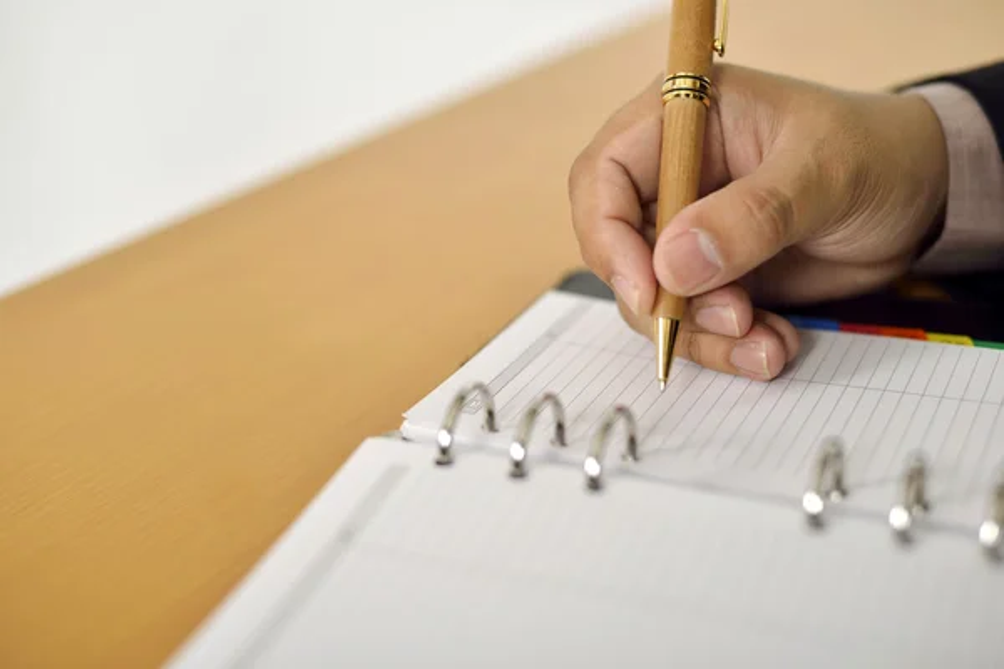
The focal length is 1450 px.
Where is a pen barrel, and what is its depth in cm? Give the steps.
Position in the image: (678, 178)
Endpoints: (665, 316), (686, 99)
Size in the image = sqrt((686 - 665)^2 + (316 - 99)^2) = 218 px
Actual size ≈ 5.6 cm
Distance from the camera = focal length * actual size / size in the image = 1450 * 5.6 / 218 = 37.2 cm
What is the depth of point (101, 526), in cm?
34.5
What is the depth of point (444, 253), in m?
0.490
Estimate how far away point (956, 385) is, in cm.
35.4
